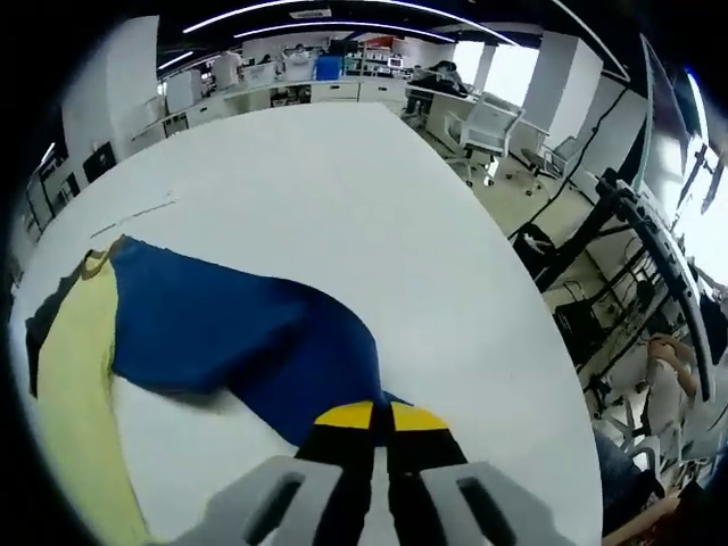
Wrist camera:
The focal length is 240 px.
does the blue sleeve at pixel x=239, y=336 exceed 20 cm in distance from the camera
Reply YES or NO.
NO.
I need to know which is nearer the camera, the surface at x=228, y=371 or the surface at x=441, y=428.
The surface at x=441, y=428.
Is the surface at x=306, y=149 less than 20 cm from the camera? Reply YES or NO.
NO.
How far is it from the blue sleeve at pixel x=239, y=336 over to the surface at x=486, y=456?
19.5 cm.
